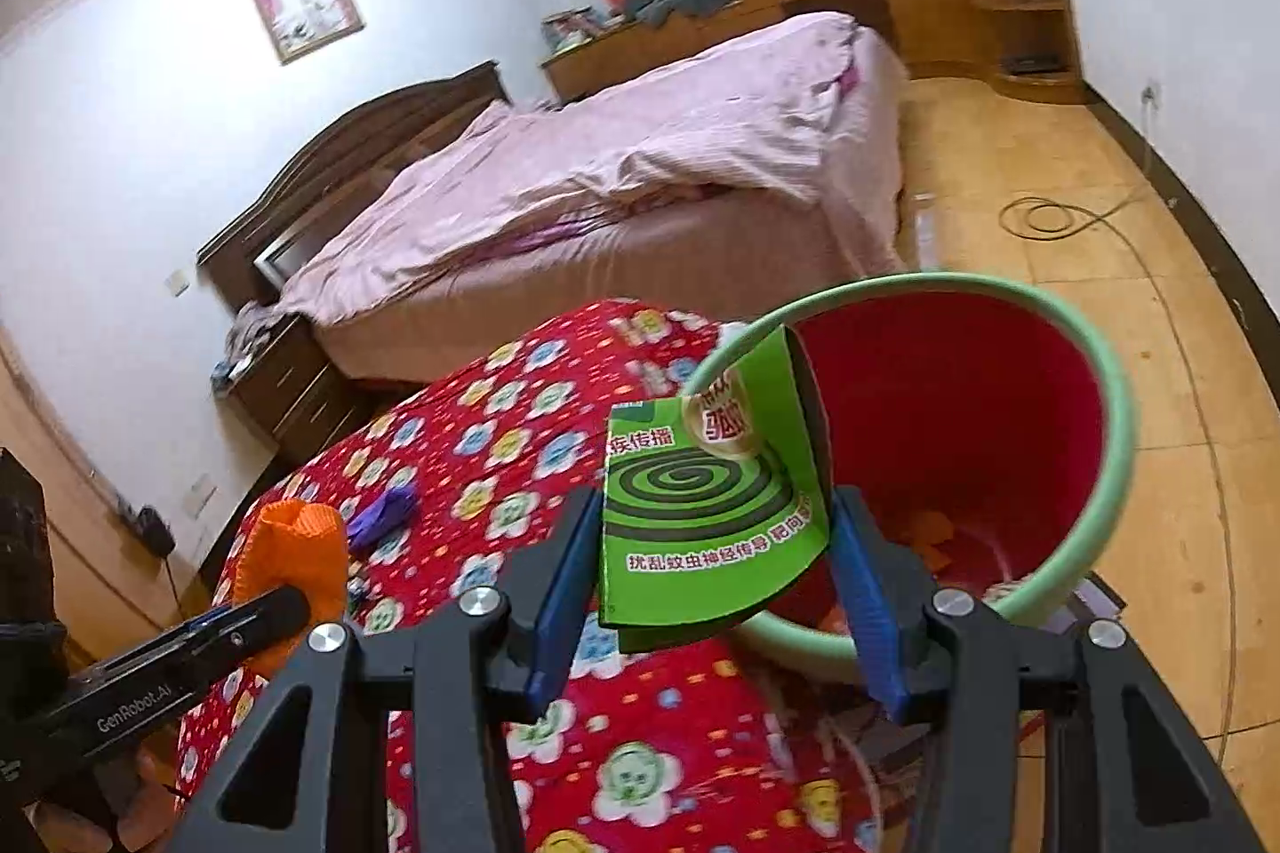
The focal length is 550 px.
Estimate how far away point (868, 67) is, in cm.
144.1
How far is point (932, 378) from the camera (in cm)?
35.2
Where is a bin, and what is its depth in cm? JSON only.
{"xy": [1103, 402], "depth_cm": 20.5}
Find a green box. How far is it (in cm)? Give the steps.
Pixel: (712, 526)
Endpoints: (602, 530), (825, 456)
Span in the image = sqrt((825 - 602)^2 + (530 - 456)^2) = 235 px
True span ≈ 5.0 cm
Distance from the camera = focal length * true span / span in the image = 550 * 5.0 / 235 = 11.7 cm
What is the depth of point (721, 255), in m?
0.90
